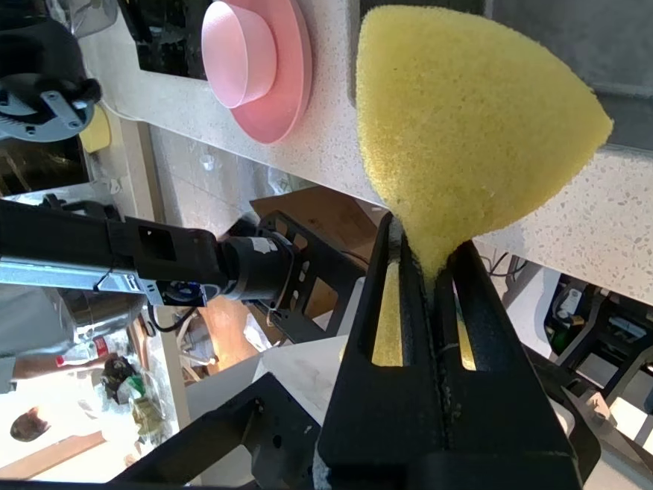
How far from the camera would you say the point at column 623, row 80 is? 47.8 centimeters
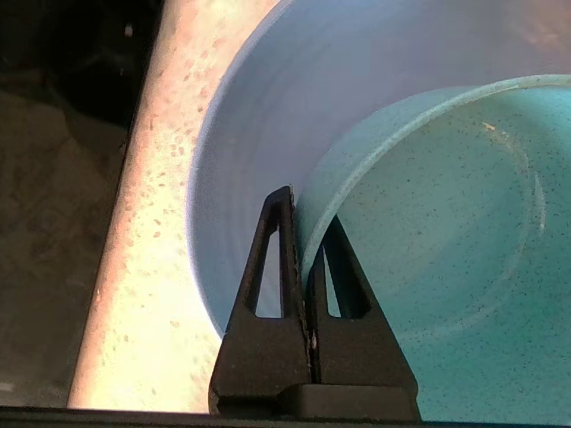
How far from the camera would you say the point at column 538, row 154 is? 14.9 centimeters
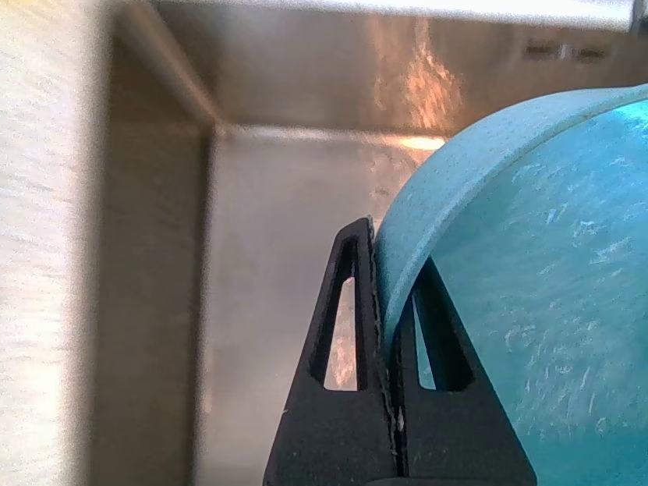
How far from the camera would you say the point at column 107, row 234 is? 25.2 centimeters
